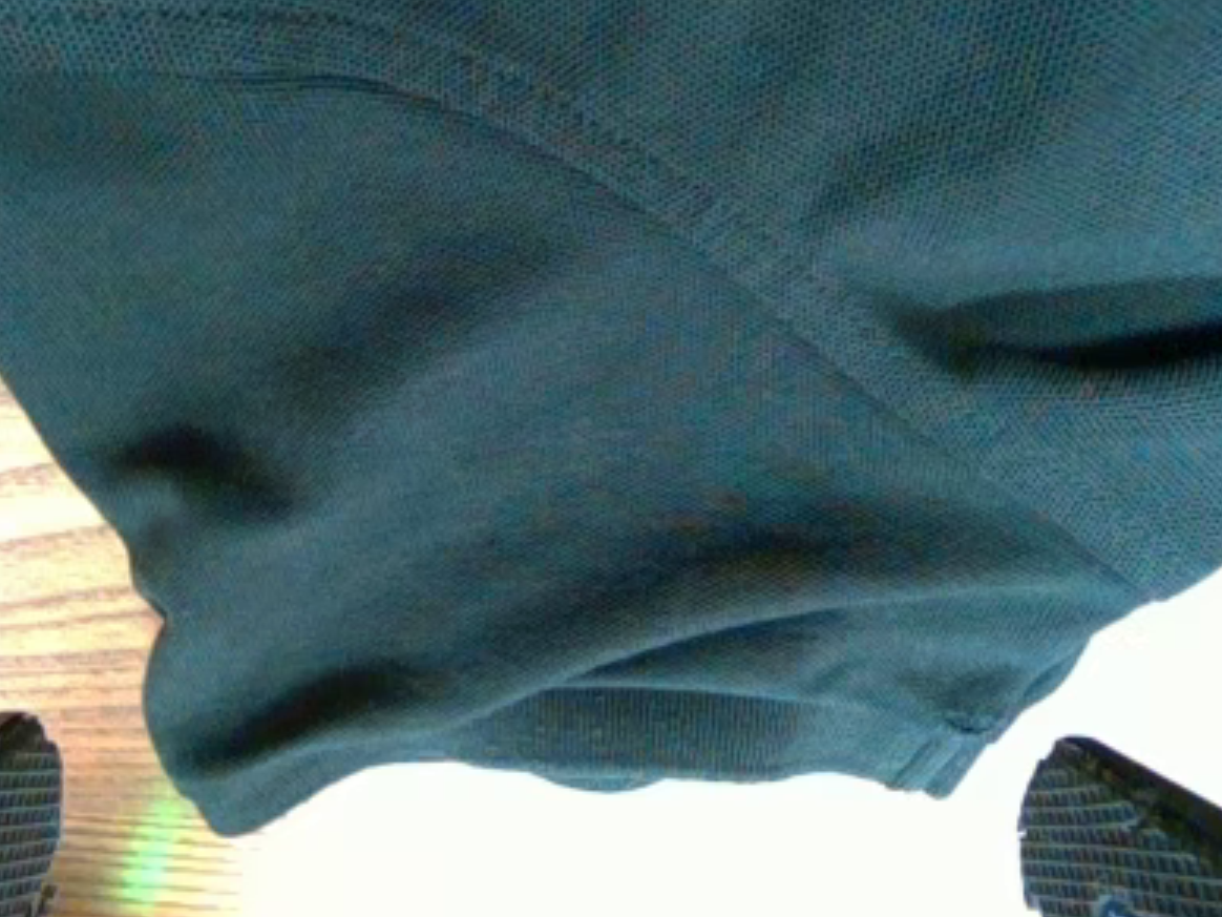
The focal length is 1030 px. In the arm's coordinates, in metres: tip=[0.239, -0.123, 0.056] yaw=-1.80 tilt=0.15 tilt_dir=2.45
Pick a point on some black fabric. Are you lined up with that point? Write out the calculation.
Black fabric: at (688, 269)
Spot straight below the gripper: (577, 391)
Error right in the picture: about 0.015 m
Error up in the picture: about 0.021 m
Picture right, in the arm's axes = (cos(yaw), sin(yaw)) = (cos(-1.80), sin(-1.80)) = (-0.227, -0.974)
Picture up, in the arm's axes = (-sin(yaw), cos(yaw)) = (0.974, -0.227)
Move = error right * picture right + error up * picture up = 0.015 * (-0.227, -0.974) + 0.021 * (0.974, -0.227) = (0.017, -0.019) m
New position = tip + move = (0.239, -0.123) + (0.017, -0.019) = (0.256, -0.142) m
Length of the move = sqrt(0.017^2 + (-0.019)^2) = 0.025 m
Lined up (within 0.02 m)? 0.025 >= 0.02, so no
